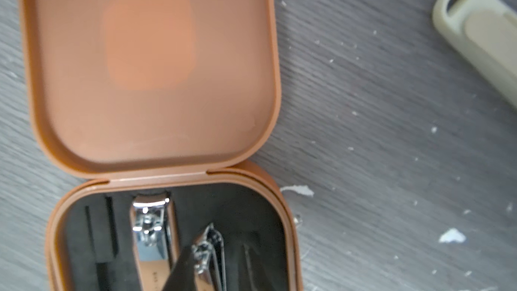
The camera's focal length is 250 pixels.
- sideways and up-down end effector shift to the tan case at pixel [148, 119]: 3.6 centimetres left / 3.4 centimetres up
- the tan case at pixel [148, 119] ahead of fingertips along the approach axis: 3.7 centimetres
